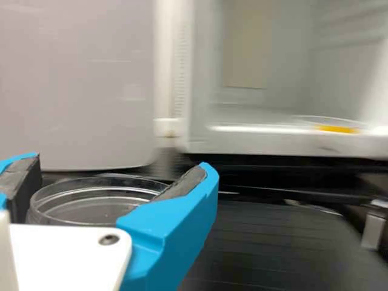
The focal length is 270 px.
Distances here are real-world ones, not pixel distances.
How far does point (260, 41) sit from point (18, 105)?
1.515 feet

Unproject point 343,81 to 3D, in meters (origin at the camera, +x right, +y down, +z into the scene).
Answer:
(0.258, -0.109, 0.476)

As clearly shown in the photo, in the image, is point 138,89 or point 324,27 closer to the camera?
point 138,89

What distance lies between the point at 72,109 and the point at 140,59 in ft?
0.348

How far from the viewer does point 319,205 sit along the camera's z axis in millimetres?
352

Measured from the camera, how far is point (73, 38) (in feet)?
1.050

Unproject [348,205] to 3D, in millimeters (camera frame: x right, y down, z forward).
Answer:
(197, 77, 349)

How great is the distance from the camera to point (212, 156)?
0.353 metres

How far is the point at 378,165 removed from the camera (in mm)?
374

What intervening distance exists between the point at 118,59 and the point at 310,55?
1.382 feet

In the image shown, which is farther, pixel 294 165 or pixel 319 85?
pixel 319 85

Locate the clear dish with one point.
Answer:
[92,203]

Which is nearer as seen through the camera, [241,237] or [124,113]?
[241,237]

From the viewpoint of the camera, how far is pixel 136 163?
0.375m

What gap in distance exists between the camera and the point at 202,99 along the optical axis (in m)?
0.327

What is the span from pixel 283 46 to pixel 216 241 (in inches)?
19.10

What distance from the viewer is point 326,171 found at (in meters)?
0.364

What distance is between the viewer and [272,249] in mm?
233
